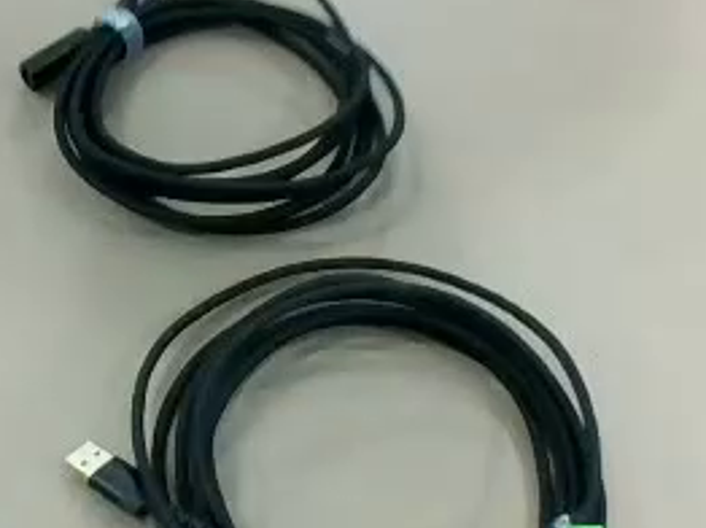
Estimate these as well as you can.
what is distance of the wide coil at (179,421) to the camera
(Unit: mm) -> around 314 millimeters
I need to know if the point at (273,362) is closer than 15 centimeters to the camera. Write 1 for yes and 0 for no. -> 0
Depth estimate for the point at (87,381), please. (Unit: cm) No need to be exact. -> around 33 centimeters
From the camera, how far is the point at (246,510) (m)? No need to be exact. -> around 0.31 meters
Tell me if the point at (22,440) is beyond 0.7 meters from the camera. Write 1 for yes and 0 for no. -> 0
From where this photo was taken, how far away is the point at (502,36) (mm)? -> around 450 millimeters
